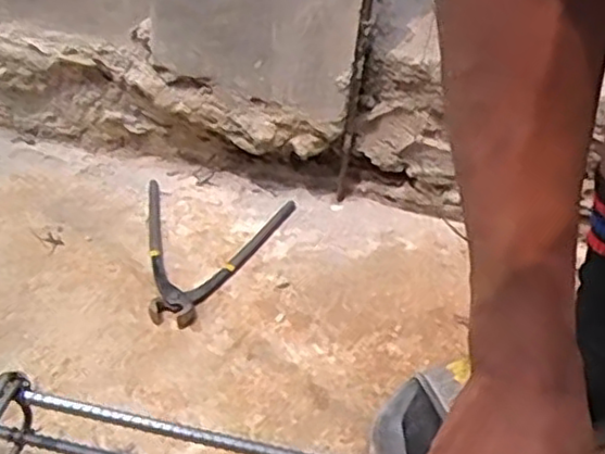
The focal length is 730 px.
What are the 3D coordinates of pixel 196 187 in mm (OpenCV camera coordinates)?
(-122, -46, 837)

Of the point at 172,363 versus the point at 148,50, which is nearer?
the point at 172,363

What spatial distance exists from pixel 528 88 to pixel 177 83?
0.524 meters

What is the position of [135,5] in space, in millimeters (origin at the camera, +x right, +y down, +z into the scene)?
(-172, -228, 748)

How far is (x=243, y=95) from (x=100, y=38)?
0.167m

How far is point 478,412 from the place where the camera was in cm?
34.4

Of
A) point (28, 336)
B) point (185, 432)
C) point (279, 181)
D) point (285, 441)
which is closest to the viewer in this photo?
point (185, 432)

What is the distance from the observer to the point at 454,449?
344mm

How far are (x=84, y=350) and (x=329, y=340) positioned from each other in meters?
0.224

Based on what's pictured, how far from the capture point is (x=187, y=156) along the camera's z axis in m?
0.849

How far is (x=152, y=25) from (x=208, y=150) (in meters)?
0.163

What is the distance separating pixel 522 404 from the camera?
334mm

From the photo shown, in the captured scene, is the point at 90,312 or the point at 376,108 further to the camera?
the point at 376,108

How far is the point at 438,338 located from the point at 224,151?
1.051 ft

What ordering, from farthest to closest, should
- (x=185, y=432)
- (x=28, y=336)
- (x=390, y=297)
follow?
(x=390, y=297), (x=28, y=336), (x=185, y=432)

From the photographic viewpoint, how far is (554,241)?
0.323 meters

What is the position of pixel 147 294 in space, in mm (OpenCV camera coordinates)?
(-150, 66, 702)

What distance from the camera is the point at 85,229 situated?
773 mm

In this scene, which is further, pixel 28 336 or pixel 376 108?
pixel 376 108

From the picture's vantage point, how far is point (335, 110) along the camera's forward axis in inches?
29.04

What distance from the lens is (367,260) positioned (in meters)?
0.769

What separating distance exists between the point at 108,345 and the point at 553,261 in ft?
1.465

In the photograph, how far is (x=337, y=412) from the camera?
2.049ft
